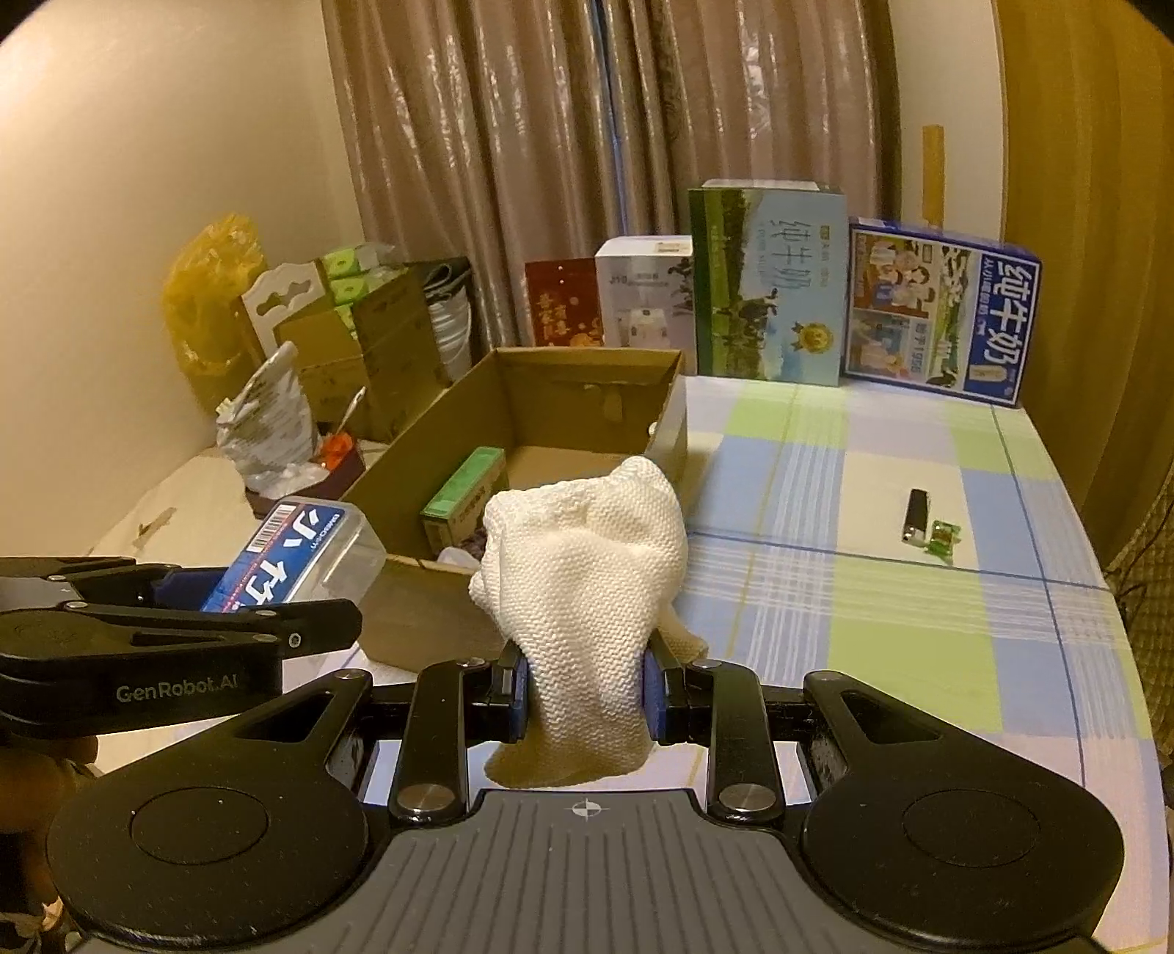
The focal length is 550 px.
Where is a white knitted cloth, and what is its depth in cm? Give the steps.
Location: (580, 571)
Opposite edges: (574, 481), (601, 776)
Apparent size = √((601 − 574)² + (776 − 481)²) = 296 px
Actual size ≈ 7.6 cm
Depth = focal length × actual size / apparent size = 550 × 7.6 / 296 = 14.1 cm
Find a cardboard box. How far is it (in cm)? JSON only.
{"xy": [569, 412], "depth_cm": 61.7}
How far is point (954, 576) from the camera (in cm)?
41.5
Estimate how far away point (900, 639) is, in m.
0.378
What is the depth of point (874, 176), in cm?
116.4
